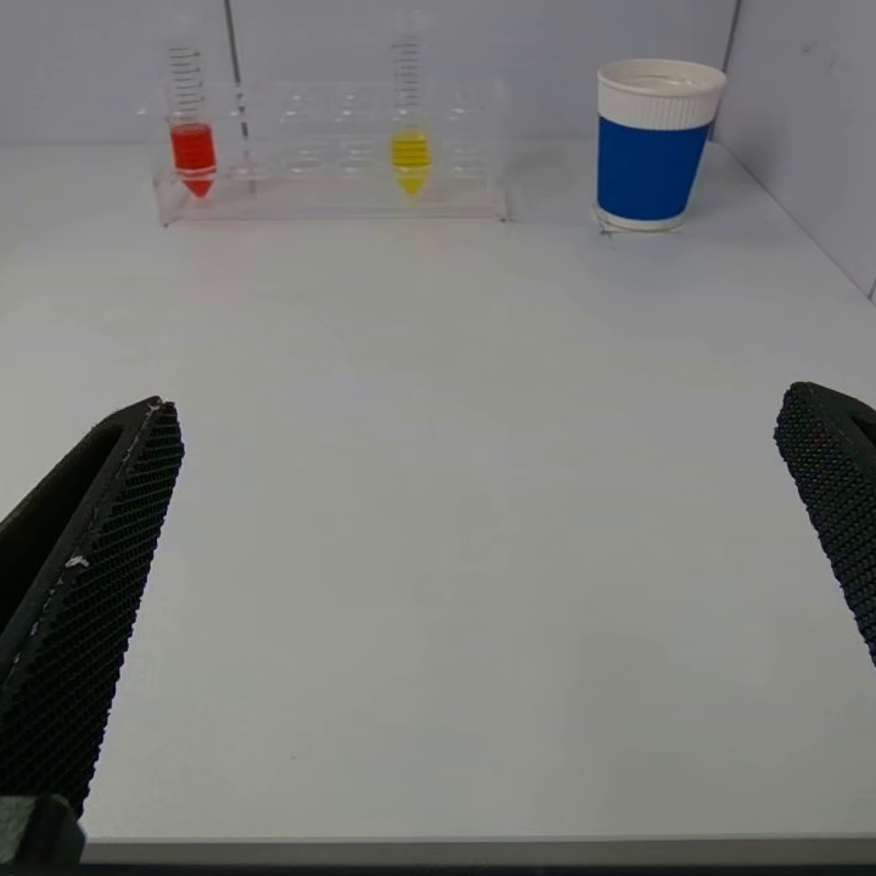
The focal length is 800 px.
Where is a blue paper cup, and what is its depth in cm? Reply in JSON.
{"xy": [658, 95], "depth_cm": 45.5}
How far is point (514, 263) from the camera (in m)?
0.481
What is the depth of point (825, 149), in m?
0.489
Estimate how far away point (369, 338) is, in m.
0.412
